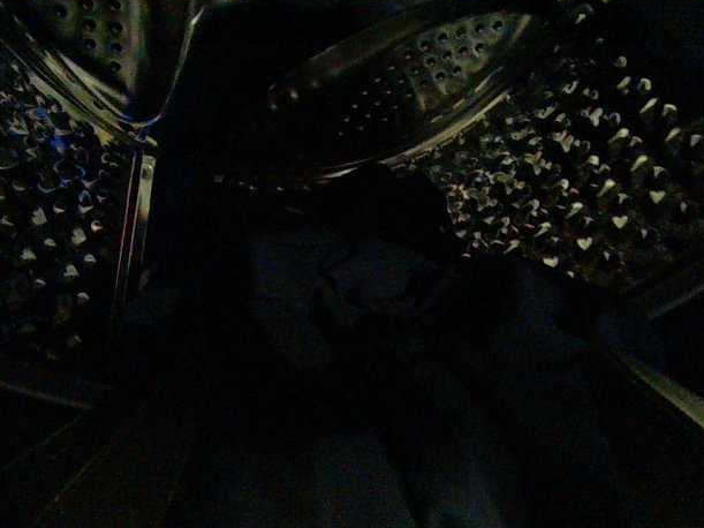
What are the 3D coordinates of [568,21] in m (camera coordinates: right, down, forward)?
(0.203, -0.227, 0.429)

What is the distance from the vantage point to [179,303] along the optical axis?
0.308 metres

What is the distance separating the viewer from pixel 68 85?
38.5 cm

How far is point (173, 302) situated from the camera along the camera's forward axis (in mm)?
306

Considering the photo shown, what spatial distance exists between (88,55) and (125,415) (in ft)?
1.337

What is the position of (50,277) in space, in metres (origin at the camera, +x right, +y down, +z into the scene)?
(-0.209, 0.009, 0.314)

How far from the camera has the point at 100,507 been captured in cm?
6.6

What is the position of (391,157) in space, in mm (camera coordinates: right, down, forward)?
(45, -124, 536)

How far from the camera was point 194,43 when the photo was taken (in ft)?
1.292

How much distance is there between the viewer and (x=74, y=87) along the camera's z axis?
1.270 feet

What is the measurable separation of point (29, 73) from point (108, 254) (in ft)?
0.510

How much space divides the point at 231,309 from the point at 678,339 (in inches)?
10.85

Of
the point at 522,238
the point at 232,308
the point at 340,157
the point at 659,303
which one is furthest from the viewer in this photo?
the point at 340,157

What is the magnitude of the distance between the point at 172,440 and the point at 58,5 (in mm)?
402

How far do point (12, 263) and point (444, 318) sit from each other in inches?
11.48

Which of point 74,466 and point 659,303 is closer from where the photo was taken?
point 74,466

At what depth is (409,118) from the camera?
51.5cm

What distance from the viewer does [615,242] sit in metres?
0.356

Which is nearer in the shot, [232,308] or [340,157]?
[232,308]

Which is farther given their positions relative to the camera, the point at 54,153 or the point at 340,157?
the point at 340,157

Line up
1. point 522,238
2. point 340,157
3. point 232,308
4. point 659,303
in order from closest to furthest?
point 659,303 < point 232,308 < point 522,238 < point 340,157

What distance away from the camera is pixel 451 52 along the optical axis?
0.470 meters

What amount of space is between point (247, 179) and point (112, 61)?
17.0cm
